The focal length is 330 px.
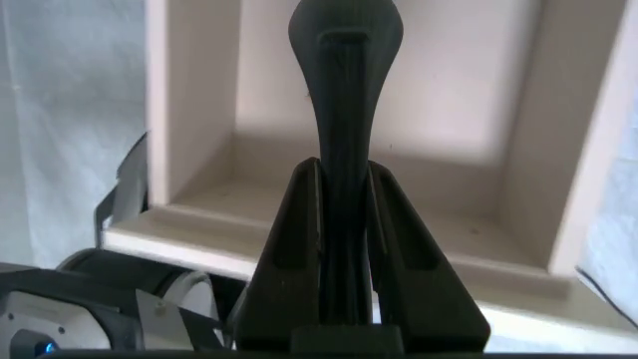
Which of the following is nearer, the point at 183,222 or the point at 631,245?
the point at 183,222

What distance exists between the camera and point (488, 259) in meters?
0.257

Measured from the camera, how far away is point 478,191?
37.0cm

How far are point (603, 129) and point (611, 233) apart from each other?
70.5 centimetres

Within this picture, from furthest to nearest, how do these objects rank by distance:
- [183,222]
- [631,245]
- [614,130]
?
[631,245] > [183,222] > [614,130]

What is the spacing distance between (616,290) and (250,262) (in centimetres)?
91.1

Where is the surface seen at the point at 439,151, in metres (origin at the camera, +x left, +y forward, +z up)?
(-0.140, 0.374, 0.032)

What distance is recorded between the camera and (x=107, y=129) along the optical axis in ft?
3.036

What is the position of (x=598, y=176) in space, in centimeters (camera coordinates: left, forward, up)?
(-19.1, 21.9, 0.2)

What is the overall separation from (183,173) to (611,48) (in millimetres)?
354

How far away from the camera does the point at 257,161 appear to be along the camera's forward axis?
0.422m

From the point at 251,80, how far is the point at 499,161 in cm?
30.1

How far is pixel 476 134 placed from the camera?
362 mm

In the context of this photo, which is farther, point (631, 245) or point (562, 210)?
point (631, 245)

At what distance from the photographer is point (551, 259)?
23.9cm

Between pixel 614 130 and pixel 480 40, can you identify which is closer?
pixel 614 130

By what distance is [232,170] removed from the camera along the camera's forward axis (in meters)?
0.427

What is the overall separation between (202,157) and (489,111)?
1.043ft

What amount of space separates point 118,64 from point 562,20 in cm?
94.7

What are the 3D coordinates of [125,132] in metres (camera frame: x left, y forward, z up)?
(0.544, 0.916, 0.132)

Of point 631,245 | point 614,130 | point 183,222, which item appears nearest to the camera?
point 614,130

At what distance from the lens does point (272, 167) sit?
42.0 cm

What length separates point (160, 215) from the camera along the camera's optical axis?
305mm
